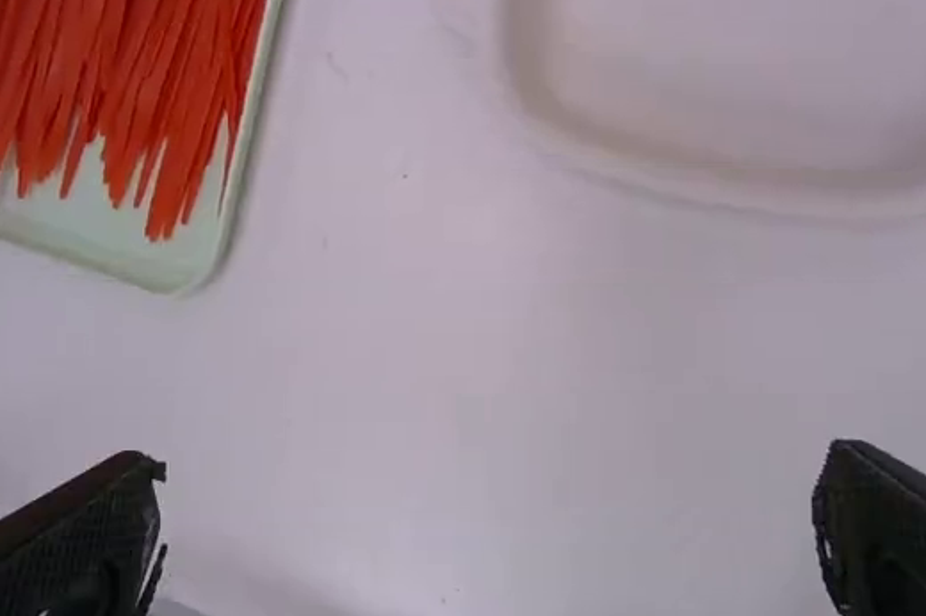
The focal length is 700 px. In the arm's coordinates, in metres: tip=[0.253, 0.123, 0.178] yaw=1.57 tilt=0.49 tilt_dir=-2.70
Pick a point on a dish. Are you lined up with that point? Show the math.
Dish: pixel (770, 29)
Spot straight below the gripper: (603, 302)
Gap right in the picture ~ 0.069 m
Gap up in the picture ~ 0.113 m
Picture right, in the arm's axes = (cos(yaw), sin(yaw)) = (cos(1.57), sin(1.57)) = (0.001, 1.000)
Picture up, in the arm's axes = (-sin(yaw), cos(yaw)) = (-1.000, 0.001)
Move = gap right * picture right + gap up * picture up = 0.069 * (0.001, 1.000) + 0.113 * (-1.000, 0.001) = (-0.113, 0.069) m
Goal = tip + move = (0.253, 0.123) + (-0.113, 0.069) = (0.140, 0.192) m
Distance to move = sqrt((-0.113)**2 + 0.069**2) = 0.132 m
Lined up (within 0.02 m)? 0.132 >= 0.02, so no
